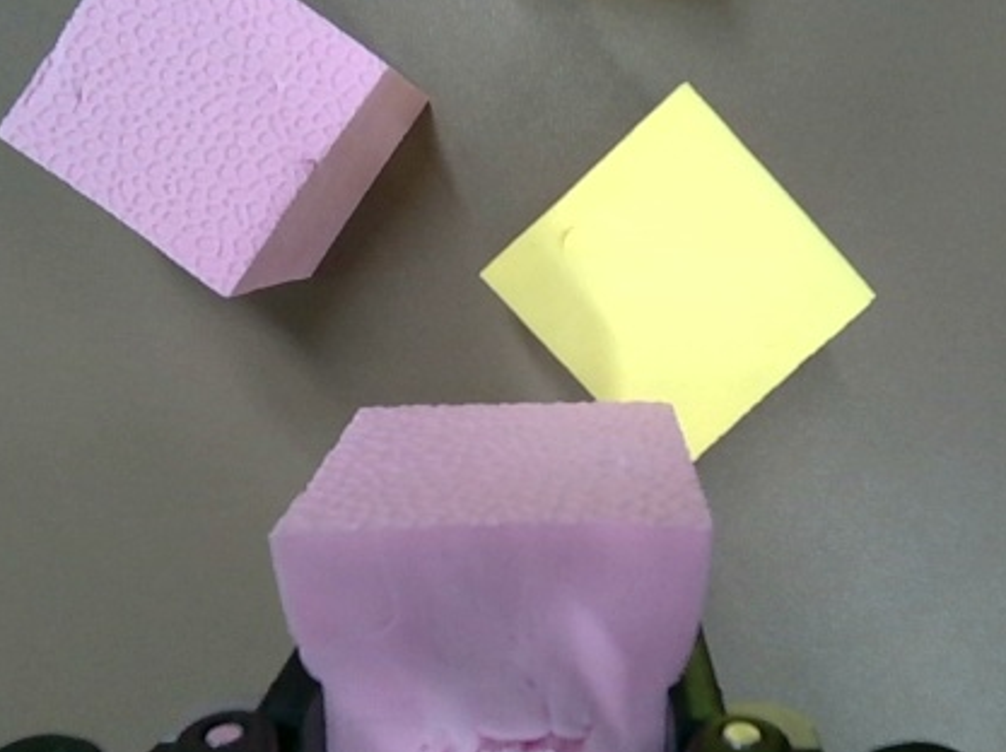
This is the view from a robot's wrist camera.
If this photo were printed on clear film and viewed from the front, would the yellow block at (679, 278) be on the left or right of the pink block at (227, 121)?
right
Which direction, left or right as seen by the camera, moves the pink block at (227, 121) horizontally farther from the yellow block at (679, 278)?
left
